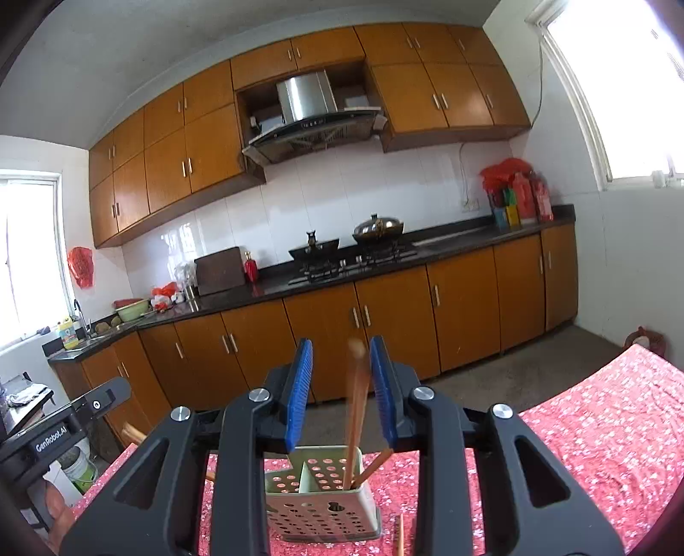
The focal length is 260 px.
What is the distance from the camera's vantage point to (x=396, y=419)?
69 millimetres

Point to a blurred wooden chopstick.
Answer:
[357,411]

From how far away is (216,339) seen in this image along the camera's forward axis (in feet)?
4.51

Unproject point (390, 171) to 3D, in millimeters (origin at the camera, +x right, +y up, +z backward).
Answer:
(344, 761, -1756)

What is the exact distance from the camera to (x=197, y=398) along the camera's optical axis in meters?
1.47

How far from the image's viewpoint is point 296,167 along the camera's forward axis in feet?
5.79

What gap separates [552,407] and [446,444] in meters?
0.45

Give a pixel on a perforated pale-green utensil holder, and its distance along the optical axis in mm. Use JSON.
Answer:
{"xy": [321, 492], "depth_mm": 173}

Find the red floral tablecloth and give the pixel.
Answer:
[599, 428]

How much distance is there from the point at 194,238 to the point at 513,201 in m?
2.42

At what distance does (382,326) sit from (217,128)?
1.58m

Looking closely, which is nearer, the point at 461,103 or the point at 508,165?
the point at 461,103

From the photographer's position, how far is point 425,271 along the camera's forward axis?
1297 mm

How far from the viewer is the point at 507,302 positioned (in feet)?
4.31

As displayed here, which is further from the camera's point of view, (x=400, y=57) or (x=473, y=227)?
(x=473, y=227)

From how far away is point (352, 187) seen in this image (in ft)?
5.84

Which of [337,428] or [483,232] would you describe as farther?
[483,232]

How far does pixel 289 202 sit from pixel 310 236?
49.2cm

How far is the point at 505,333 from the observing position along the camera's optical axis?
1.35 m

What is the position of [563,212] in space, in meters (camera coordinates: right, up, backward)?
(1.495, 0.444, -1.273)
